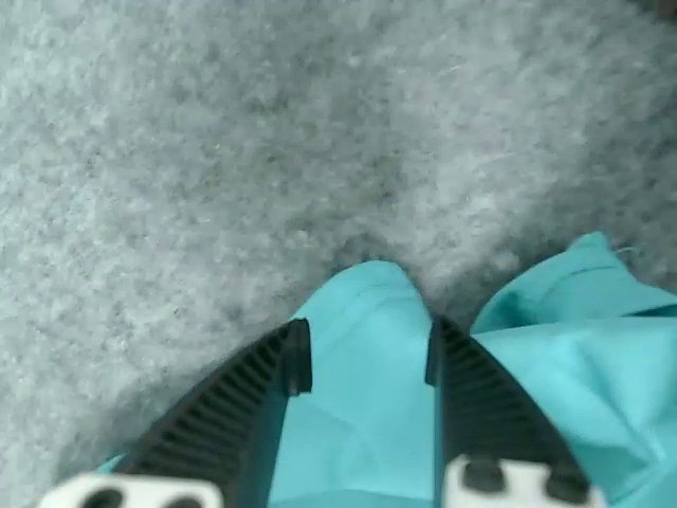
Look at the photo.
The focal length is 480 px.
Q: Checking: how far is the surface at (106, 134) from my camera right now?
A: Approx. 7 inches.
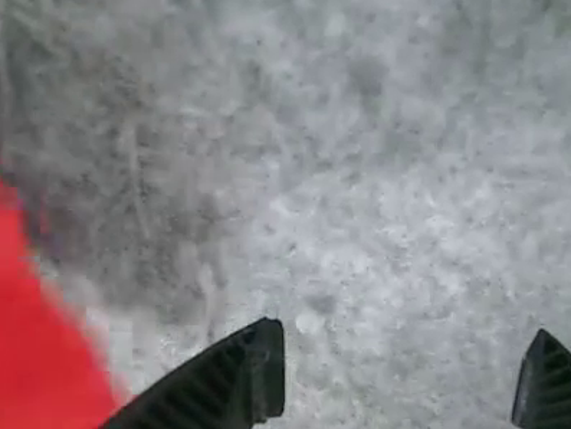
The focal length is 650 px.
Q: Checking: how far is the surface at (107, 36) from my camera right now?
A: Approx. 6 inches.
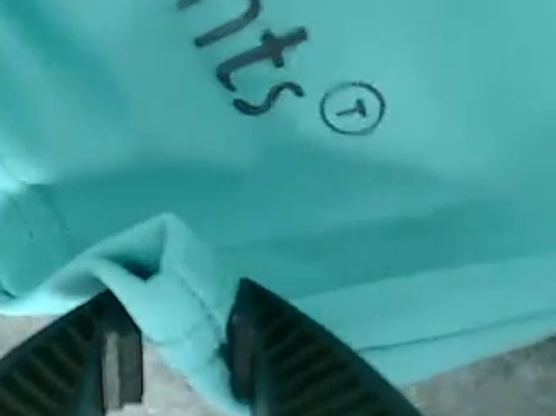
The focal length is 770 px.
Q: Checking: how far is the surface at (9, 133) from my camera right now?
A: Approx. 6 inches.
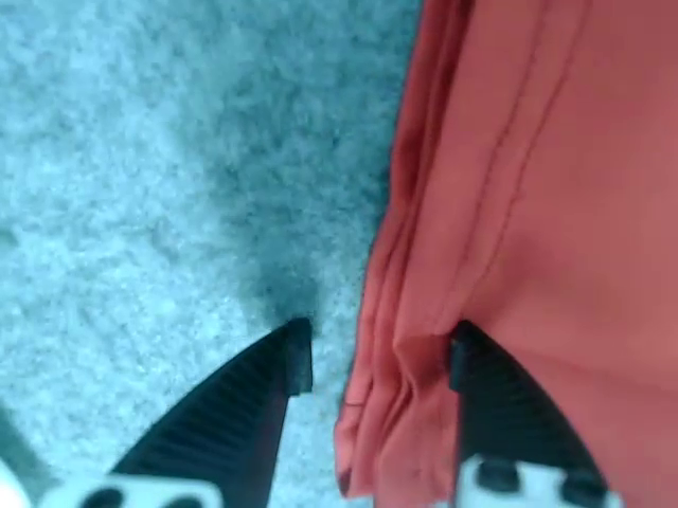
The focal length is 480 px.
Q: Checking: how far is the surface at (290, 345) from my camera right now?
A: Approx. 4 inches.
